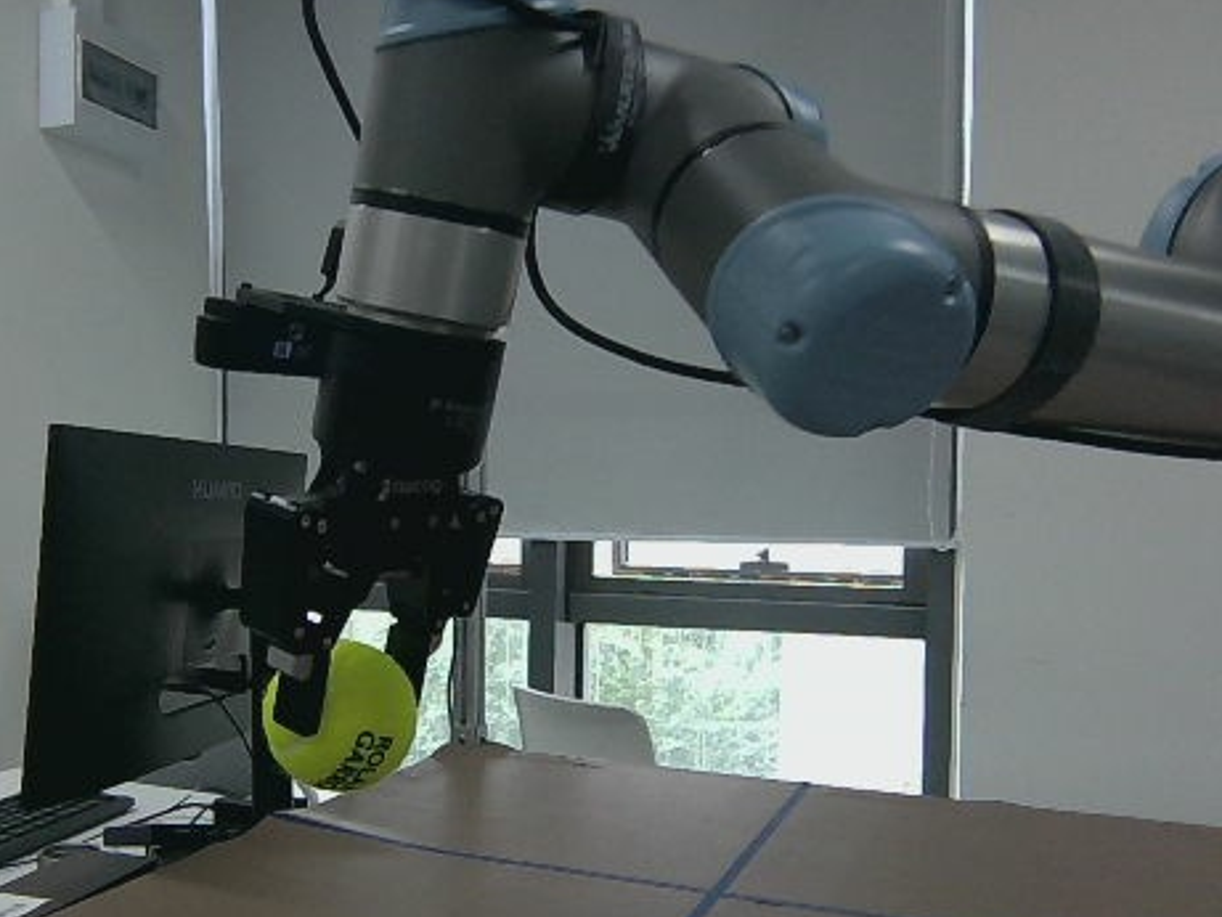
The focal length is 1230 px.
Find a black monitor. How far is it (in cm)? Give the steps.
Location: (141, 653)
Endpoints: (146, 777), (177, 440)
Apparent size = sqrt((177 - 146)^2 + (777 - 440)^2) = 338 px
Physical size: about 31.8 cm
Distance from the camera = focal length * physical size / apparent size = 1230 * 31.8 / 338 = 115.7 cm
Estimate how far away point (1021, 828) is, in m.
1.108
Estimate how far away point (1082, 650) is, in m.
2.248
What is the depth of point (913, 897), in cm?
91.6
